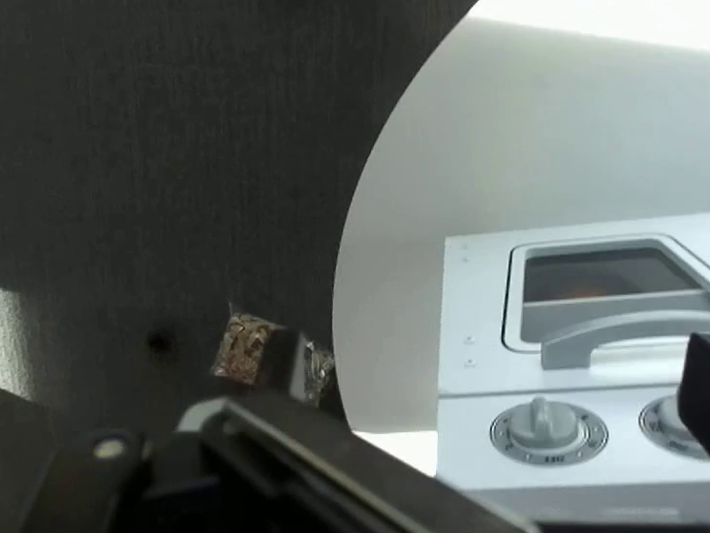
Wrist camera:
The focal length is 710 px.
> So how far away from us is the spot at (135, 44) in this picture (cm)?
Approx. 150.0 cm.
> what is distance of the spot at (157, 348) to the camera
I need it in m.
Approx. 1.766 m.
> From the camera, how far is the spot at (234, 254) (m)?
Approx. 1.638 m.
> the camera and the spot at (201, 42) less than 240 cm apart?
Yes.
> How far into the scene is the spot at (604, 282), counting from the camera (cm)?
Approx. 59.2 cm.
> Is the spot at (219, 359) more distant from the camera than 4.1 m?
No.
